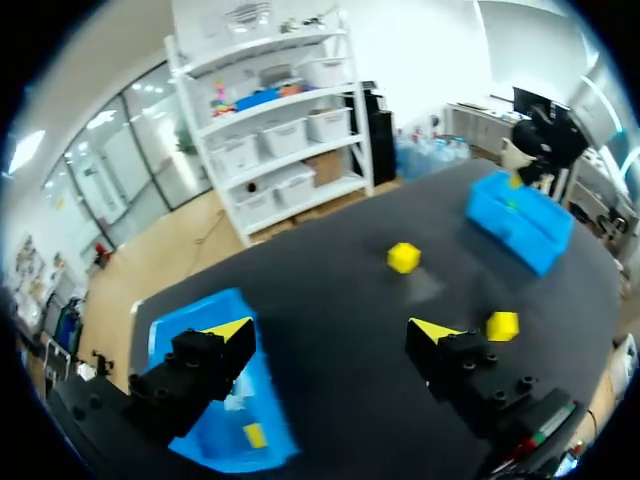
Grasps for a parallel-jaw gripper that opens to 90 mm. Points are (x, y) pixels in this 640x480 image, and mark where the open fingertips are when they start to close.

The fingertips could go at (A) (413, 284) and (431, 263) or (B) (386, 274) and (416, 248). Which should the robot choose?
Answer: B

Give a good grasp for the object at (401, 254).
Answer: [[392, 276], [426, 258]]

